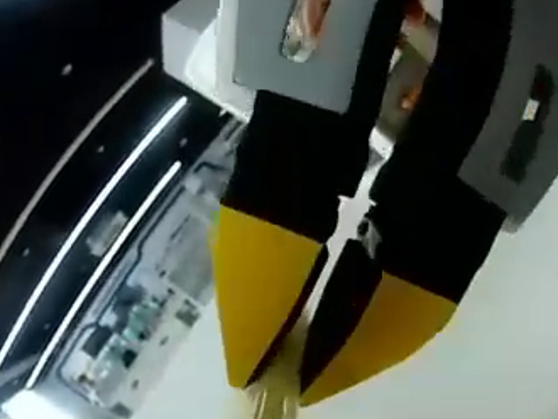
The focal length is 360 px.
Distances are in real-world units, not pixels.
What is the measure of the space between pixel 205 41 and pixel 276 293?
1.133ft

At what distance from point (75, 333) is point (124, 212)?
6.194ft

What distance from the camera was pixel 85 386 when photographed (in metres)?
4.08

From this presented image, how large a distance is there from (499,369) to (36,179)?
3.70 m

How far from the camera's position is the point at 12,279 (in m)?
3.20

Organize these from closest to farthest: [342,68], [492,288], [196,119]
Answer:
[342,68] → [492,288] → [196,119]

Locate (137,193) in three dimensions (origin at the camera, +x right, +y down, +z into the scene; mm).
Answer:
(-1884, -265, 4603)

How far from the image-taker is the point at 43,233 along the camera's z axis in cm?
346.3

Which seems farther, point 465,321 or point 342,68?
point 465,321

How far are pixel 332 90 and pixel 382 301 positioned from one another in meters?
0.04

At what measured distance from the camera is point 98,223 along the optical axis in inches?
172.14

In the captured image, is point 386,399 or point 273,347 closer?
point 273,347

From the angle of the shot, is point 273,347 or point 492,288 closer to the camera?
point 273,347

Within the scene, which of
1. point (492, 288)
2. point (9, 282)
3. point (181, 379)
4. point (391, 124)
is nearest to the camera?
point (492, 288)

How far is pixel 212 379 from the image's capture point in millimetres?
426

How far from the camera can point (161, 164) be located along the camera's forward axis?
4.70 metres

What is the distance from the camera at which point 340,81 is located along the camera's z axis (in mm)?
58

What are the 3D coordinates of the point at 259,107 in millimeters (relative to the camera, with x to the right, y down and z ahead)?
(-3, -17, 59)

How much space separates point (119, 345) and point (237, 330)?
526.9 centimetres

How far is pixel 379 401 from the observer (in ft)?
0.51

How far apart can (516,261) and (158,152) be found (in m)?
5.00

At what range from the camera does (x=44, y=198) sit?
3.18m

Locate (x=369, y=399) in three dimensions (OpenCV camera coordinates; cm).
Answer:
(5.0, 9.4, 16.1)
